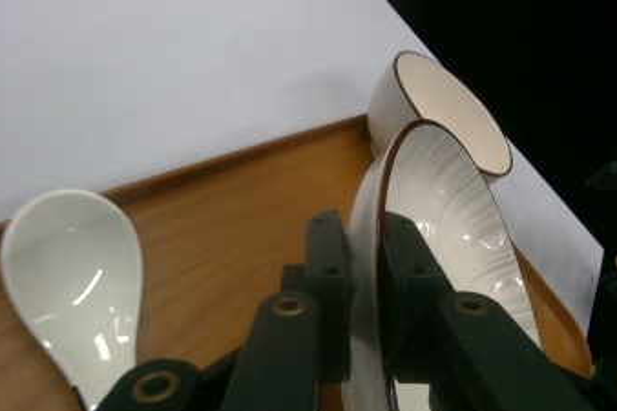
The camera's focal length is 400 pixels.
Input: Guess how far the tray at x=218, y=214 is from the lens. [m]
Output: 0.203 meters
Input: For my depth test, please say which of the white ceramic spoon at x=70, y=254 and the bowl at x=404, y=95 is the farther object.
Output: The bowl
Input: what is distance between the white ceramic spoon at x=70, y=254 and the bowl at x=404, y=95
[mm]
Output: 199 millimeters
